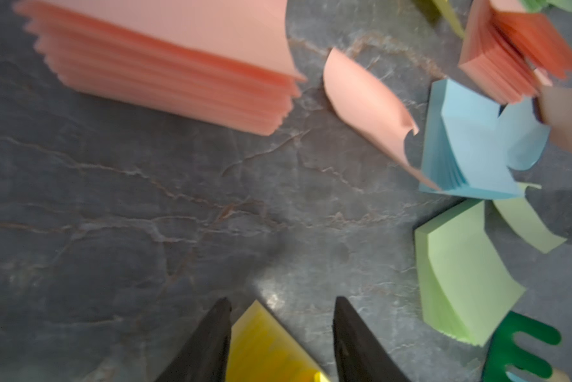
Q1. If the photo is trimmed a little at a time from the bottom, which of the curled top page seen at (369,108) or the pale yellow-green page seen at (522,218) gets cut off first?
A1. the pale yellow-green page

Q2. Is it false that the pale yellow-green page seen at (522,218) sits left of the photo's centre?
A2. yes

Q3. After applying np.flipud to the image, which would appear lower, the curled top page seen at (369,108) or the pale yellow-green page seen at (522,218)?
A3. the curled top page

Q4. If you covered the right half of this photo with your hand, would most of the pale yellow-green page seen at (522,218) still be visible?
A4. no

